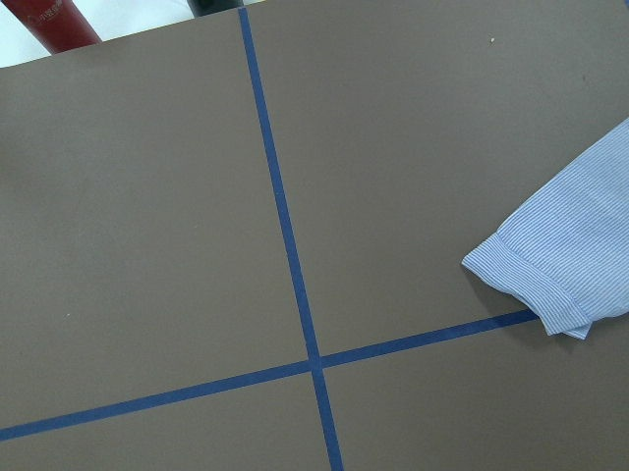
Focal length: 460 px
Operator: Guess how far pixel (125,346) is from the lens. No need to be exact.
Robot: 16 inches
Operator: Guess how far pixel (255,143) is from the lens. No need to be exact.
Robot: 18 inches
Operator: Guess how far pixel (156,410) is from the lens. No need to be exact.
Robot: 16 inches
